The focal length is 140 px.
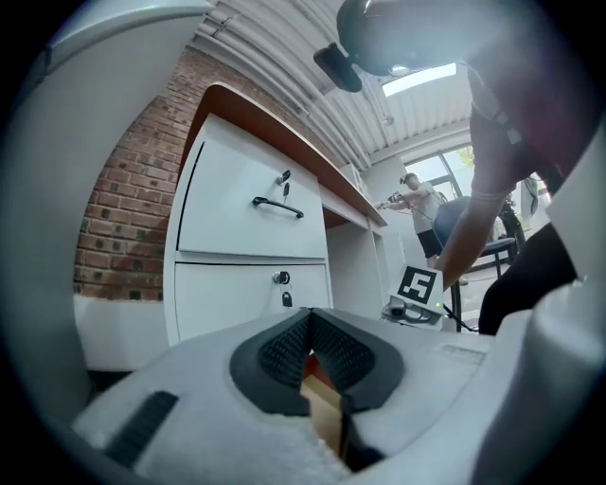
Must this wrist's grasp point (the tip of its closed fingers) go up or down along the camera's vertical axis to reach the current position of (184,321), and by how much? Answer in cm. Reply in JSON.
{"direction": "down", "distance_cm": 3.6}

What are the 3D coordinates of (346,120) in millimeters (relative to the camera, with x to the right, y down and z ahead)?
(708, -2162, 2040)

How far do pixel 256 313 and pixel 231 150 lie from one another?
10.64 inches

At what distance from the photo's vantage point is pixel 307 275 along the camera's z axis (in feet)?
0.961

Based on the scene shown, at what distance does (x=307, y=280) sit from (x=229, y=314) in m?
0.164

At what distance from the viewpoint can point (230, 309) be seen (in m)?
0.165

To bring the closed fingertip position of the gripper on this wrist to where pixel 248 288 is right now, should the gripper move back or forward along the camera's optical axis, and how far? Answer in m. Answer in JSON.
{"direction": "forward", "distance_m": 0.083}

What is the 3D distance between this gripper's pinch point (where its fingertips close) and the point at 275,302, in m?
0.133

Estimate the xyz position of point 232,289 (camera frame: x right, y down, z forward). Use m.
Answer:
(-0.099, 0.064, 0.175)

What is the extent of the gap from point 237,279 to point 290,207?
156 mm

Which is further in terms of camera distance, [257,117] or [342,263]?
[342,263]

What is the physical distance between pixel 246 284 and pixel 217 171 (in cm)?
17.3

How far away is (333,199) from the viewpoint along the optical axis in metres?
0.520

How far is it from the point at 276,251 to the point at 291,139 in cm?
25.2

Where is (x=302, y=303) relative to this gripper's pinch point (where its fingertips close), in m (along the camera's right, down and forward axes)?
(-0.015, 0.066, 0.154)

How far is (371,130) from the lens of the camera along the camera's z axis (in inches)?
87.69

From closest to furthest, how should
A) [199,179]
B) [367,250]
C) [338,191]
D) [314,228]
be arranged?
[199,179] → [314,228] → [338,191] → [367,250]

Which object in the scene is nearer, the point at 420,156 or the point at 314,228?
the point at 314,228

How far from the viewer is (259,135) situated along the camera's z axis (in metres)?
0.259

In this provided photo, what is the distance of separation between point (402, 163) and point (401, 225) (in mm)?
1416

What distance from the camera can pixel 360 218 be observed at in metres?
0.722

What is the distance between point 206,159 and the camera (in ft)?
0.558

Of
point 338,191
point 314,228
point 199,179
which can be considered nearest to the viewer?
point 199,179

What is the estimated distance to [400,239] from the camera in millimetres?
1466

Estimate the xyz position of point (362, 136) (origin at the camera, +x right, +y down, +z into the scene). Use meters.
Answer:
(1.131, -2.132, 2.396)

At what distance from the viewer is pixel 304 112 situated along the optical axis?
5.158 ft

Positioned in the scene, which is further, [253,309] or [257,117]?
[257,117]
